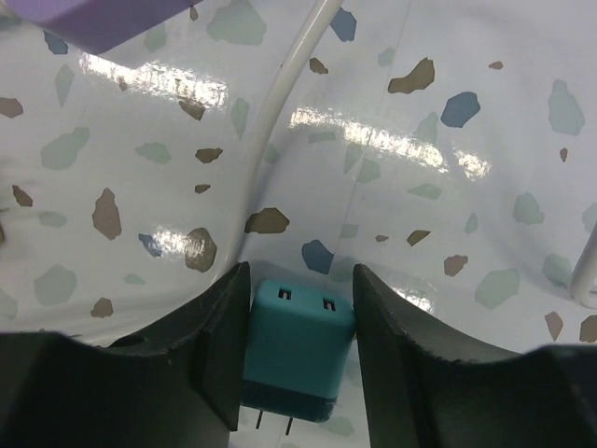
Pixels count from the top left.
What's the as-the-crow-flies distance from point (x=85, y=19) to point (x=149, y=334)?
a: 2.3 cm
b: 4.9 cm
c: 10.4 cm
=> c
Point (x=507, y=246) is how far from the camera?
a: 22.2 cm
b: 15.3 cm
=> b
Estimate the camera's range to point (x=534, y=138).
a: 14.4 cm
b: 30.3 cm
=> a
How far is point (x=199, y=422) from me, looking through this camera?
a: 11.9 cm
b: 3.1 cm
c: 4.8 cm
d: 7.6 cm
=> d
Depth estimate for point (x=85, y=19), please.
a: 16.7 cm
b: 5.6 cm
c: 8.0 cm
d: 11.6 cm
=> d
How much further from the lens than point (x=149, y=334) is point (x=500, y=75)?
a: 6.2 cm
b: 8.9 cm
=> a
